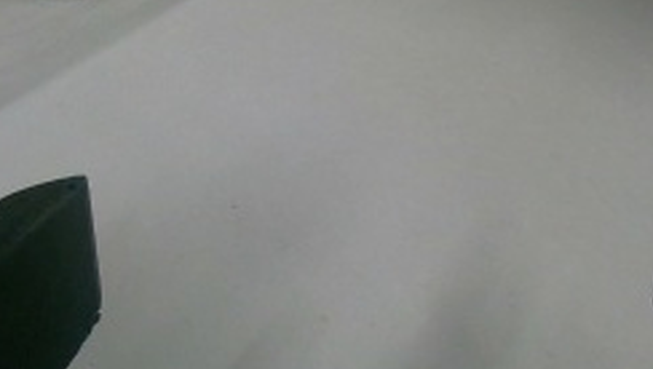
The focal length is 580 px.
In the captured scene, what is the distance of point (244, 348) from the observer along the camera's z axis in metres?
0.140

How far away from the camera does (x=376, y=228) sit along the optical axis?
0.166 m

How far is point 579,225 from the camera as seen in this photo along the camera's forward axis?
17.7 cm

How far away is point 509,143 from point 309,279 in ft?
0.285

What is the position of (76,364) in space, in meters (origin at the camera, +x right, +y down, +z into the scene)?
(-0.056, 0.040, 0.132)

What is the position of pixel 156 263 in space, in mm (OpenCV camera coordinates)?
(-43, 20, 149)

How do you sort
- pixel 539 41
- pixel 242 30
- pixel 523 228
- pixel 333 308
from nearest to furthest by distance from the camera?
1. pixel 333 308
2. pixel 523 228
3. pixel 242 30
4. pixel 539 41

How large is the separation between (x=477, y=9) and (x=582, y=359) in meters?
0.147

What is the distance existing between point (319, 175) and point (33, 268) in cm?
11.1

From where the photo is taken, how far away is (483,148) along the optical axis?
191 millimetres

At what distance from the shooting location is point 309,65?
0.203m

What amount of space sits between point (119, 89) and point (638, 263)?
0.167m

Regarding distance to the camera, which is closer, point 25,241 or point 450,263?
point 25,241

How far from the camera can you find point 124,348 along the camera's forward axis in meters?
0.135

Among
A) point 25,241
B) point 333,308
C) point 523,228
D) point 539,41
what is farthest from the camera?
point 539,41

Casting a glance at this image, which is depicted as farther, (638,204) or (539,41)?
(539,41)

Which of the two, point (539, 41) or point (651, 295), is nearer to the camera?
point (651, 295)

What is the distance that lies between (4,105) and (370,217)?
0.376 feet

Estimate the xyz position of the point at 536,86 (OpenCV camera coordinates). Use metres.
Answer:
(0.078, -0.036, 0.214)

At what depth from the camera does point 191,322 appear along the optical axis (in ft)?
0.464

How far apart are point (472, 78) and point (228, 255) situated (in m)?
0.113

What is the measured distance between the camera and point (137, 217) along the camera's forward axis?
156mm

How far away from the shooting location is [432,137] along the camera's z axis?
190mm
